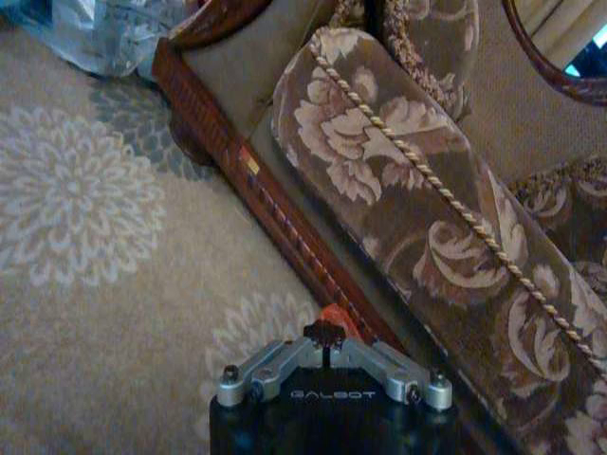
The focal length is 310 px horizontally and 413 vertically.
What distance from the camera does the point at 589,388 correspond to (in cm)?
49.8

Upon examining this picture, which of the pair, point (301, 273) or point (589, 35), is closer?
point (301, 273)

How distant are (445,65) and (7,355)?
785 millimetres

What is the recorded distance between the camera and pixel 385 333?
2.304 ft

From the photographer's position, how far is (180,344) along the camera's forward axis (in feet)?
1.84

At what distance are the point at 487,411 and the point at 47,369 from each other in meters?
0.71

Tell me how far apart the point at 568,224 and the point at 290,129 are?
94.0 centimetres

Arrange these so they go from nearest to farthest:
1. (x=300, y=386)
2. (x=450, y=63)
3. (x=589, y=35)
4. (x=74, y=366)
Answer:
(x=300, y=386) → (x=74, y=366) → (x=450, y=63) → (x=589, y=35)

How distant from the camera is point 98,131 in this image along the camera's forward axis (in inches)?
26.46

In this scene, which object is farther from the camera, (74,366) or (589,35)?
(589,35)

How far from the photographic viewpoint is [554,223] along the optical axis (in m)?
0.97

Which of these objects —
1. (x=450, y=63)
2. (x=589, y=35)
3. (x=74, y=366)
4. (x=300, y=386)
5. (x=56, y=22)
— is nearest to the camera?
(x=300, y=386)

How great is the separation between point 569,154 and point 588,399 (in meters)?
0.91

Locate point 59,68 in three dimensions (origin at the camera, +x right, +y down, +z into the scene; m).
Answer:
(-0.554, -0.270, 0.685)

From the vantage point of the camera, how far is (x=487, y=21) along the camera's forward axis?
1.16 metres

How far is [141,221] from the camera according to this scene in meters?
0.64

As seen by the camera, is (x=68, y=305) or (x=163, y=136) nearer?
(x=68, y=305)

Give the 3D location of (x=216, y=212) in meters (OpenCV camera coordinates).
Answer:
(-0.226, -0.033, 0.769)

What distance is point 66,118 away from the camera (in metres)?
0.64

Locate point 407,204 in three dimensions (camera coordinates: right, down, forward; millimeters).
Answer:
(169, -33, 525)

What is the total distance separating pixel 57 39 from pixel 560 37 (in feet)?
6.73

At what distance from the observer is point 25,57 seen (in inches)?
25.41

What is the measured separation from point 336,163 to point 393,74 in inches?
6.00
